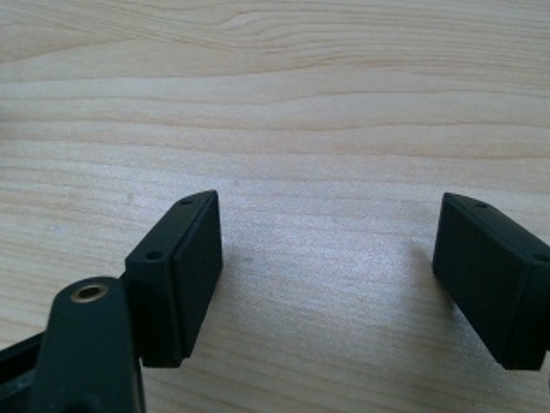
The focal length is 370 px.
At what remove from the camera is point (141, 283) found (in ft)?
0.218

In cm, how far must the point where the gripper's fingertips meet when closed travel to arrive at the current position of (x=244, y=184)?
3.1

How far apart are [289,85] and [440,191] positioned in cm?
6.8

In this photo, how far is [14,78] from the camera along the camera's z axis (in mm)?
150

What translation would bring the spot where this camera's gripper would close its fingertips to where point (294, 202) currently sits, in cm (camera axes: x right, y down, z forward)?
(-1.0, -0.8, 0.6)

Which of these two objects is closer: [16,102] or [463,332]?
[463,332]

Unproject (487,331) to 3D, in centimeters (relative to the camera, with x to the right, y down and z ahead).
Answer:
(4.2, 2.5, 7.1)

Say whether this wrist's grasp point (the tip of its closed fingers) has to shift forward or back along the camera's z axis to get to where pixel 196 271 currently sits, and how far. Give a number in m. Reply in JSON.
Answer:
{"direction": "back", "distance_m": 0.035}

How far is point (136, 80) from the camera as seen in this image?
0.147m

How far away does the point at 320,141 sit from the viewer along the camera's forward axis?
0.423 feet

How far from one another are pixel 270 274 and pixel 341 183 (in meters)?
0.038

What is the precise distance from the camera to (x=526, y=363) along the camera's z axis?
6.6cm

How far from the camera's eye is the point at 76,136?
5.29 inches

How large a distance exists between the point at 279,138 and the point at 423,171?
50 millimetres

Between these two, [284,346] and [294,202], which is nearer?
[284,346]

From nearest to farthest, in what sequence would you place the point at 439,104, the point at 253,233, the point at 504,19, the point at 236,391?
the point at 236,391 → the point at 253,233 → the point at 439,104 → the point at 504,19

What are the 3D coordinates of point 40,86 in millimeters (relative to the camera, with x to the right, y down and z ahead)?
(-89, -45, 147)

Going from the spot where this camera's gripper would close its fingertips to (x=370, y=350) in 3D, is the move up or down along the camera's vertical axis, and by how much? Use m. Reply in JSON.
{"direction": "down", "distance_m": 0.031}

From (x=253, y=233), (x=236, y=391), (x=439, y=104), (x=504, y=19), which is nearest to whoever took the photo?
(x=236, y=391)

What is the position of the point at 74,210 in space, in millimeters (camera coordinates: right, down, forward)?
(-62, 1, 120)

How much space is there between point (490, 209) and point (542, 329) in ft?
0.090

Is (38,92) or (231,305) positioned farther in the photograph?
(38,92)

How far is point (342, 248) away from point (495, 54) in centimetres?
11.0

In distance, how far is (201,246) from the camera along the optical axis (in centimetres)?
8.0

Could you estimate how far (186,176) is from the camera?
12.4 cm

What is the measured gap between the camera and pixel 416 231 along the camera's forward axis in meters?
0.111

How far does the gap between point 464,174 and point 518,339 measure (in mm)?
68
